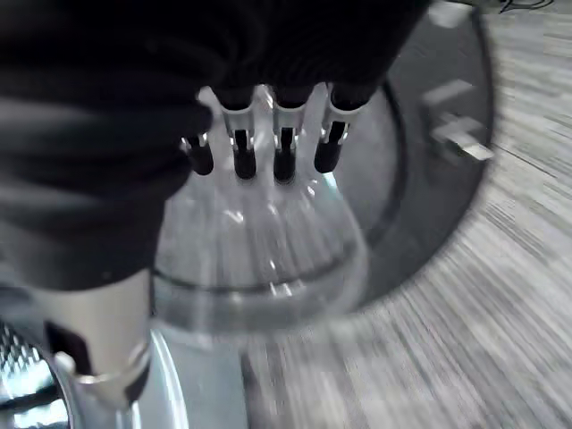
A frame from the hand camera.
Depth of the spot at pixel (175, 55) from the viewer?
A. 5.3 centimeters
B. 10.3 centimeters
A. 5.3 centimeters
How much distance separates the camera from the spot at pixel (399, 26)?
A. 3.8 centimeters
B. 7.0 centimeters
B. 7.0 centimeters
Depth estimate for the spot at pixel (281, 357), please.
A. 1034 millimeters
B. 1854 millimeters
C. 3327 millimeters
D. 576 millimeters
D. 576 millimeters
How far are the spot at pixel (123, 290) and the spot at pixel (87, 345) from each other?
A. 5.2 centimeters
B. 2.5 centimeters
B. 2.5 centimeters
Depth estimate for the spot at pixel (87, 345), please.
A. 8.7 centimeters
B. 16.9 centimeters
A. 8.7 centimeters
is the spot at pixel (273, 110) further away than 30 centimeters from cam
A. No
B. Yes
A. No
